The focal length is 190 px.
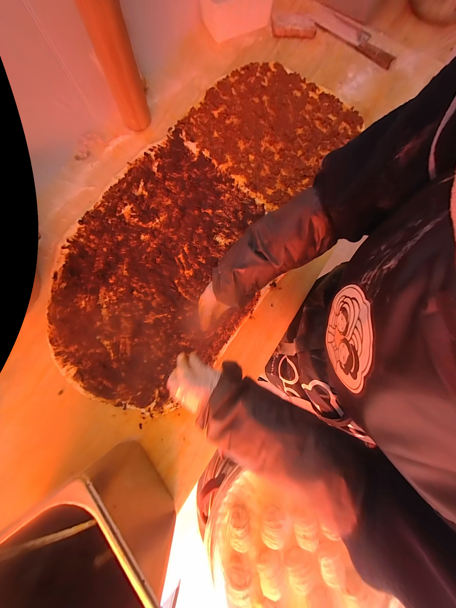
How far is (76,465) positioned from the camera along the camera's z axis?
443mm

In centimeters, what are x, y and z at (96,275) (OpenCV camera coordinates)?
(-34.7, -7.6, 51.4)

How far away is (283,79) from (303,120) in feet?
0.64

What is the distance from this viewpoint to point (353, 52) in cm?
70.4

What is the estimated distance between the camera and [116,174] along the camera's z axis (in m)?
0.57

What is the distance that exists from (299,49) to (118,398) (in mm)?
1276

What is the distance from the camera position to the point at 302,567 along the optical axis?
0.48m

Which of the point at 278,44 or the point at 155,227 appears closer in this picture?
the point at 155,227

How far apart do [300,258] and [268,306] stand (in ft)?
0.65

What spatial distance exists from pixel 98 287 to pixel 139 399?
11.88 inches

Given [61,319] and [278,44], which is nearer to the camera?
[61,319]

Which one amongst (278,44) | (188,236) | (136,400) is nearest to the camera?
(136,400)

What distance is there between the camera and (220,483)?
0.54 metres

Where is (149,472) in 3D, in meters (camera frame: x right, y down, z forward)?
(-0.172, 0.369, 0.425)

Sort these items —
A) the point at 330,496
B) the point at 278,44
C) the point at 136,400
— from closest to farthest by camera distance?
the point at 330,496, the point at 136,400, the point at 278,44

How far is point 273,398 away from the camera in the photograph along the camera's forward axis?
0.30m

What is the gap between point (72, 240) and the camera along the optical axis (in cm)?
53.2

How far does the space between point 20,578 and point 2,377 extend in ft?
1.28

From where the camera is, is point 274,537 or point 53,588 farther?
point 274,537

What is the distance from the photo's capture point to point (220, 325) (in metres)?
0.50

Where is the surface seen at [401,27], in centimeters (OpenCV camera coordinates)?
(66.3, -105.6, 74.1)

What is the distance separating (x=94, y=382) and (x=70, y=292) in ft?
0.78

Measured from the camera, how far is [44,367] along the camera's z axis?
499mm
